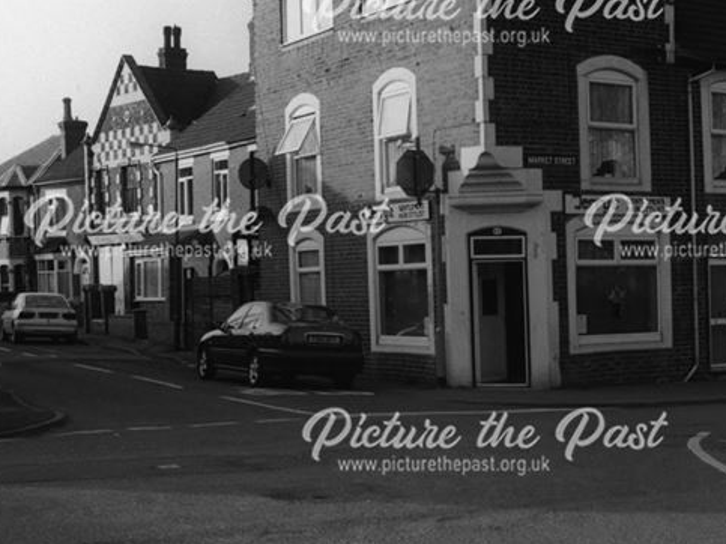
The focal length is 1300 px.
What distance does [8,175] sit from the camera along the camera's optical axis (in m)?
63.0

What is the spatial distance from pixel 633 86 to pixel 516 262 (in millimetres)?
4193

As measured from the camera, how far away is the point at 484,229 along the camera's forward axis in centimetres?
2318

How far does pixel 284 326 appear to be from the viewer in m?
23.5

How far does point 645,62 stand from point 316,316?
25.8ft

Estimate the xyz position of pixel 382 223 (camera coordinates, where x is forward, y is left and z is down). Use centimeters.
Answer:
(2522, -38, -95)

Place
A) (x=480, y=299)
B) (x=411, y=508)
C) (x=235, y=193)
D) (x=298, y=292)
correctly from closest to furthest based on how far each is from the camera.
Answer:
1. (x=411, y=508)
2. (x=480, y=299)
3. (x=298, y=292)
4. (x=235, y=193)

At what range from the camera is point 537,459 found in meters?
13.2

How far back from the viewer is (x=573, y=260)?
76.2ft

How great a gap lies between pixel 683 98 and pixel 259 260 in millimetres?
11054

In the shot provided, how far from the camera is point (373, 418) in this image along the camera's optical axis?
17740mm

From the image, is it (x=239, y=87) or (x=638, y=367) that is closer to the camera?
(x=638, y=367)

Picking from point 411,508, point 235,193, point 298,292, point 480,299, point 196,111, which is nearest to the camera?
point 411,508

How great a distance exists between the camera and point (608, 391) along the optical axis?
22.0 metres

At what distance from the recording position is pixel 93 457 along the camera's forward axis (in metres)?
14.1

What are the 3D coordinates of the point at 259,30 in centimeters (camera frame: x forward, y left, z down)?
(3014, 238, -557)

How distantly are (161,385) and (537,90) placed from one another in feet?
29.2

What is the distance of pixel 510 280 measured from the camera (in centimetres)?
2357

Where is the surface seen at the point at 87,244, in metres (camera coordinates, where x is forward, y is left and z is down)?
(51.31, 10.54, -1.10)

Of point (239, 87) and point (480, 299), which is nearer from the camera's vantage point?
point (480, 299)

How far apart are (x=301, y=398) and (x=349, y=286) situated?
537cm

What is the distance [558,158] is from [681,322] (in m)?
4.16

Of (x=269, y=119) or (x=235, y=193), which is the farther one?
(x=235, y=193)
